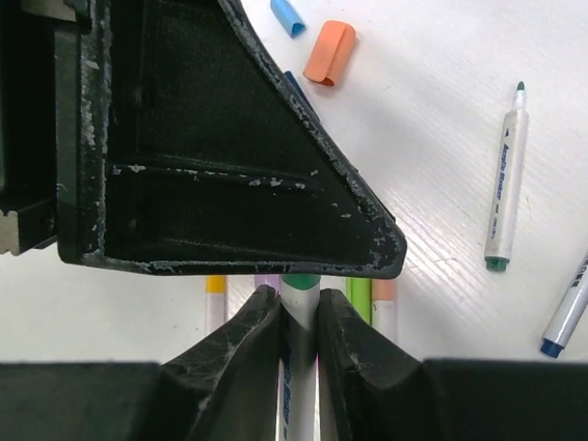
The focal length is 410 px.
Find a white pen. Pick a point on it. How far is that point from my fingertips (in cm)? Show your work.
Where the fingertips would meet: pixel (300, 297), depth ≈ 14.9 cm
White pen: pixel (515, 121), depth ≈ 23.0 cm
Ahead = object depth - fingertip depth = 23.0 - 14.9 = 8.1 cm
Right of the fingertips ≈ 12.1 cm
Down from the fingertips ≈ -8.9 cm
Straight-line distance = sqrt(ahead^2 + right^2 + down^2) = sqrt(8.1^2 + 12.1^2 + (-8.9)^2) = 17.1 cm
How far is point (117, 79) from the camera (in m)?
0.08
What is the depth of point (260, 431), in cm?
8.6
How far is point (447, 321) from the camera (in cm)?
23.6
